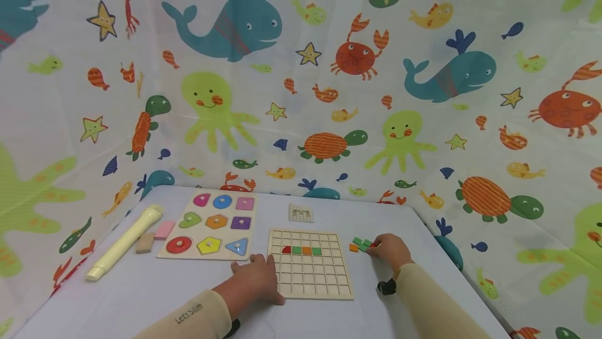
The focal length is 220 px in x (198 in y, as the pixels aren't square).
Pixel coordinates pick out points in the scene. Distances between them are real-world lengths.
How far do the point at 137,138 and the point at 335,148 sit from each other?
56.8 centimetres

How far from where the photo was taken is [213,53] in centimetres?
57.7

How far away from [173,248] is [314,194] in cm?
50.2

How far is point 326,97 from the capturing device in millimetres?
649

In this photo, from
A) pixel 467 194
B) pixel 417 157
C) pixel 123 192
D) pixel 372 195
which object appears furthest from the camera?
pixel 372 195

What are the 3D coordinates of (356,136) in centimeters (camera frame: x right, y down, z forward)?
(16.9, -12.4, 73.5)

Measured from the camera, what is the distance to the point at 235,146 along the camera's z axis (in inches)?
28.85

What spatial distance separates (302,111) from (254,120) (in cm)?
15.1

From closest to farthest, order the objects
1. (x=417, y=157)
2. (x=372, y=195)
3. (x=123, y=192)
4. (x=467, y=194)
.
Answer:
(x=123, y=192)
(x=467, y=194)
(x=417, y=157)
(x=372, y=195)

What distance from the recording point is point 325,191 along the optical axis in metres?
0.87

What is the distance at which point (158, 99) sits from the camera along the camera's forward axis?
0.64 metres

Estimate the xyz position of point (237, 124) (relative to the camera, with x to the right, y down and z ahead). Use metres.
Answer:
(-0.216, -0.160, 0.692)

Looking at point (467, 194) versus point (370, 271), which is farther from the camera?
point (467, 194)

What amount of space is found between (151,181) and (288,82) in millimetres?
586

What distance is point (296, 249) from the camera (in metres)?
0.63

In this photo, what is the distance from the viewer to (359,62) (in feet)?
1.98

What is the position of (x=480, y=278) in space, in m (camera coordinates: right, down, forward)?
(0.495, 0.341, 0.624)

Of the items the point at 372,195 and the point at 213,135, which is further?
the point at 372,195

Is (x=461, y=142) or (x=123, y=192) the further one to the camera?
(x=461, y=142)

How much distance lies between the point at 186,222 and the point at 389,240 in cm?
59.3

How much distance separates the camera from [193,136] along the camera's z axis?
0.71m

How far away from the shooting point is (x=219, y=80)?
24.17 inches

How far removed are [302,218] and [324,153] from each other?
0.26 metres
